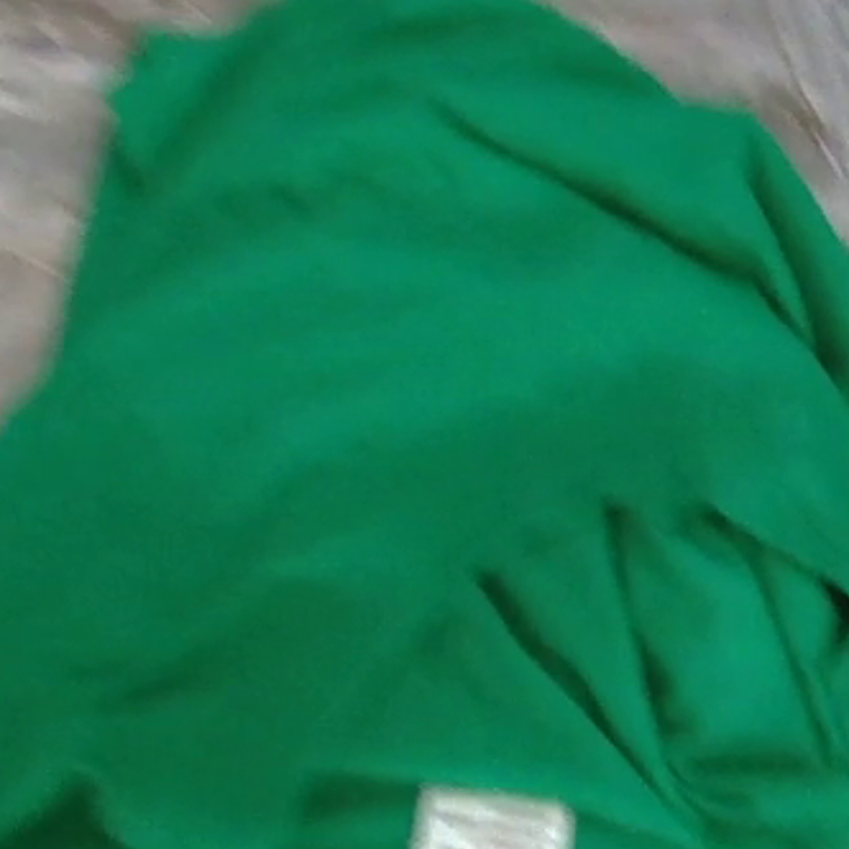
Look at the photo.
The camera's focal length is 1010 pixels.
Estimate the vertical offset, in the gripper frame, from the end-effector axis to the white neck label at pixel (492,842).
Down: 11 cm

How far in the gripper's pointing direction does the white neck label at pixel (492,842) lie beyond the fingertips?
8 cm

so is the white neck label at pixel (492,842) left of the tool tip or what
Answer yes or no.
No

